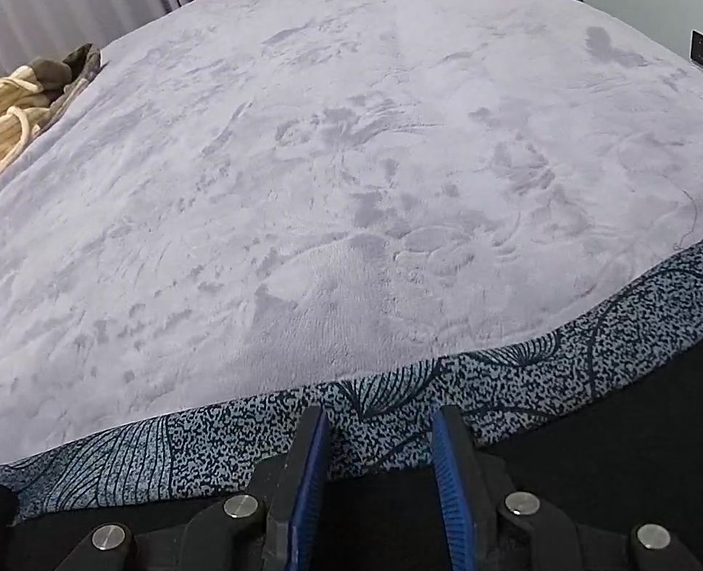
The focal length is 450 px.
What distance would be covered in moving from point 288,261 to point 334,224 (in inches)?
1.02

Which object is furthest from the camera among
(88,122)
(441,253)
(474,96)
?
(88,122)

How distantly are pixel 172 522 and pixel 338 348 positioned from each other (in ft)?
0.262

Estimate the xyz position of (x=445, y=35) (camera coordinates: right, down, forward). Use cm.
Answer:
(7.5, -21.0, 32.4)

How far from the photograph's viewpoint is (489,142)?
21.2cm

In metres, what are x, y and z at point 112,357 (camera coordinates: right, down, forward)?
(-0.117, 0.033, 0.193)

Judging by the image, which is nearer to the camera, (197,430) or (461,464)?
(461,464)

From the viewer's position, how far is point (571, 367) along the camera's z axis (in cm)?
11.5

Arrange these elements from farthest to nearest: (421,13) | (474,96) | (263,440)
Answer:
(421,13), (474,96), (263,440)

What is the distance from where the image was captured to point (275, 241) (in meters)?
0.197

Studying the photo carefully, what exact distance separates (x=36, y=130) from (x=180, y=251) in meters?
0.784

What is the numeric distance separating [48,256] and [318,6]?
473 mm

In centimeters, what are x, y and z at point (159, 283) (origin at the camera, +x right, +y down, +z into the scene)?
(-9.8, -0.2, 21.4)

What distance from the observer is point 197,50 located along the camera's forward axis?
0.574 metres

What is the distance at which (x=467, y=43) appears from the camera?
303mm

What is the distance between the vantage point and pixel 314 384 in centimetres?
14.2

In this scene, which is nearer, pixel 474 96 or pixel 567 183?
pixel 567 183

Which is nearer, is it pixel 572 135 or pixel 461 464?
pixel 461 464

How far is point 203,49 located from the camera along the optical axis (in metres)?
0.564

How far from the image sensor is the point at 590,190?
0.175m

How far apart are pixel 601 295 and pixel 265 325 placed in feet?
0.408

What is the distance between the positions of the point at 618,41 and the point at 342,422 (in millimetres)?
336

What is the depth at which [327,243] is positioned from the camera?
7.28 inches
